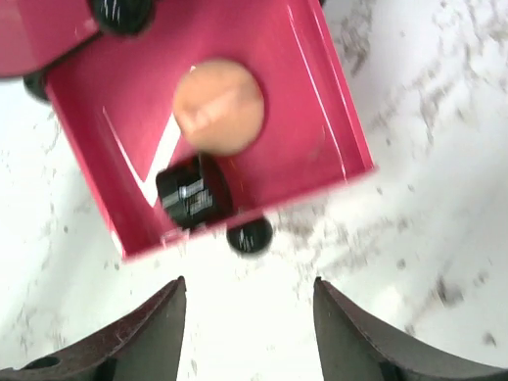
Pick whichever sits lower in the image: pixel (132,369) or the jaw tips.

pixel (132,369)

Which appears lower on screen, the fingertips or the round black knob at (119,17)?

the fingertips

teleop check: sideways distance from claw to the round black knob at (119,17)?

56 mm left

